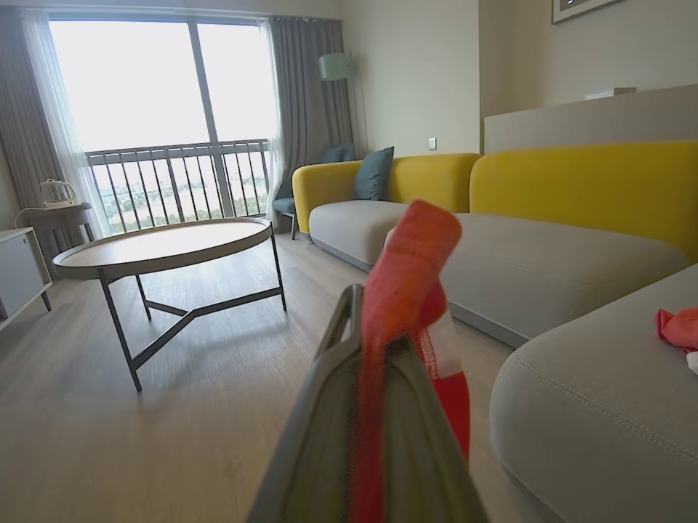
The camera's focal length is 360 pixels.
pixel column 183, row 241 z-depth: 1.337 m
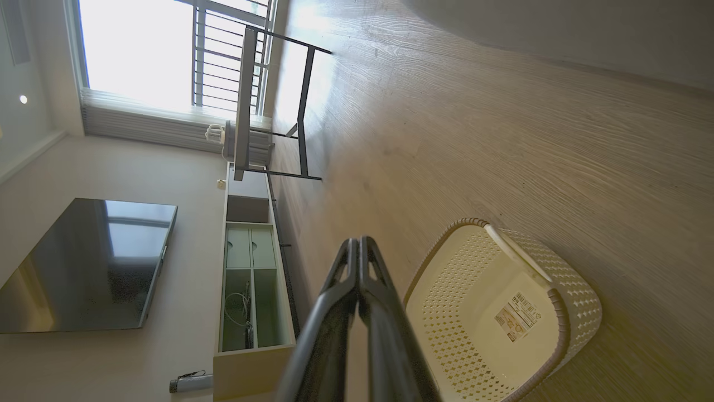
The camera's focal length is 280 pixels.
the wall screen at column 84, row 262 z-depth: 1.539 m
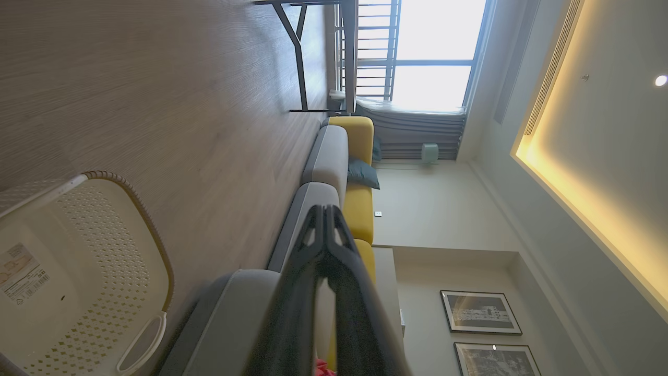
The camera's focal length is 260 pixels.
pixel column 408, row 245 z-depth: 2.499 m
